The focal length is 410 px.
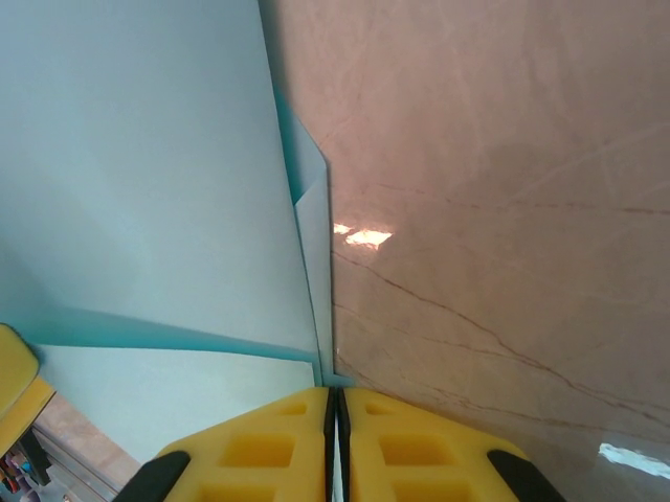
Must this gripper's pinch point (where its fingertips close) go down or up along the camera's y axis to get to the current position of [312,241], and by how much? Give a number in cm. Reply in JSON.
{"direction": "up", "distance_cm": 3.7}

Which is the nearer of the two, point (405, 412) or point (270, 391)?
point (405, 412)

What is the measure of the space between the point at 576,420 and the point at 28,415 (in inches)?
6.29

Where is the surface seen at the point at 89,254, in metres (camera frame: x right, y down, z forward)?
(-0.061, 0.000, 0.104)

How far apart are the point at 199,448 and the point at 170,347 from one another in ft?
0.16

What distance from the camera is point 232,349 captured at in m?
0.10

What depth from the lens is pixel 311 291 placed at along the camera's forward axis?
8.2 centimetres

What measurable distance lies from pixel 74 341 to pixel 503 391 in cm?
12.0

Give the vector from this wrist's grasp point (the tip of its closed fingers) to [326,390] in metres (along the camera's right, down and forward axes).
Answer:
(-0.002, -0.006, -0.007)

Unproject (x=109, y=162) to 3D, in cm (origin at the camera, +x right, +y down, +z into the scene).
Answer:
(-4.7, -1.9, 8.8)

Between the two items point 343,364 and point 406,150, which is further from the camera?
point 343,364

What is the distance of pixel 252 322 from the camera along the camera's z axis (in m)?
0.09

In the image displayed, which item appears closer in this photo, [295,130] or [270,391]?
[295,130]

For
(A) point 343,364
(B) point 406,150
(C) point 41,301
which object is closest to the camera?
(B) point 406,150

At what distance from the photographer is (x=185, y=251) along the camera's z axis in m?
0.09

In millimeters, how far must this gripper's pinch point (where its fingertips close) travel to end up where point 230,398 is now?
30

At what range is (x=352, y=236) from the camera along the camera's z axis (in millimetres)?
72

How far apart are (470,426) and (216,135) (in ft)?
0.23

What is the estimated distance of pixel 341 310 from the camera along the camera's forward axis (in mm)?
81

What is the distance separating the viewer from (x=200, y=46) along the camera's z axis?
68 millimetres

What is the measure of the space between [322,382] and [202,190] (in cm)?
4.9

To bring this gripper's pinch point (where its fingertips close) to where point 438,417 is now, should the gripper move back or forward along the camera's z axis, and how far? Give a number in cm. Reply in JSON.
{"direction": "back", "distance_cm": 2.0}

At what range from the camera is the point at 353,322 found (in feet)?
0.27

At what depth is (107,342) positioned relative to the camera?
117 mm

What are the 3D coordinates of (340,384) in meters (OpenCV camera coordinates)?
(0.002, 0.029, 0.090)

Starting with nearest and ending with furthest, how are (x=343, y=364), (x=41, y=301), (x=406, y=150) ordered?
(x=406, y=150), (x=343, y=364), (x=41, y=301)
